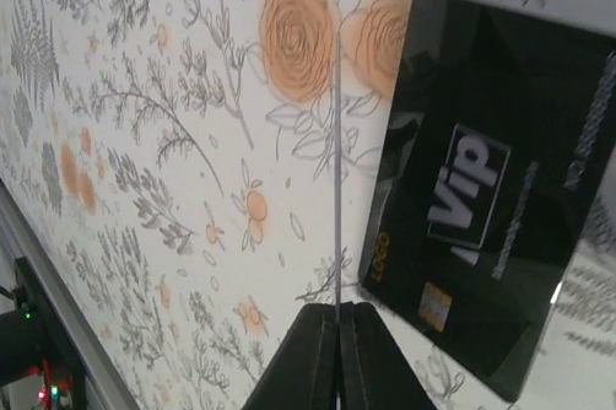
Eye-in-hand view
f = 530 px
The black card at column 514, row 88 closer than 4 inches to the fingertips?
Yes.
